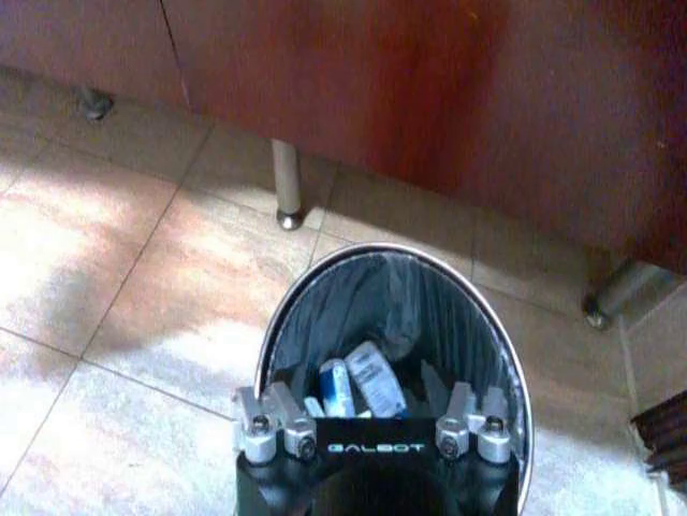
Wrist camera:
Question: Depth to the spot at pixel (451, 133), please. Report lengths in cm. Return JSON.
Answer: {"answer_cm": 43.1}

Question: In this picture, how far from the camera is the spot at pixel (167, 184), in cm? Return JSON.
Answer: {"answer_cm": 79.2}

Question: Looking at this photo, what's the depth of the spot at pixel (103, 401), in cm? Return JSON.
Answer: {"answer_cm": 61.9}

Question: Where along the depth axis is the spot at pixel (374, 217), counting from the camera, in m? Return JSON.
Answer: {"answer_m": 0.799}

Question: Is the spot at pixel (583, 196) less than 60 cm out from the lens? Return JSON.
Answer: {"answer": true}

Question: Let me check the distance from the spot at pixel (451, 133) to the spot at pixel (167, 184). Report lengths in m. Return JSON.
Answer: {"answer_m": 0.644}

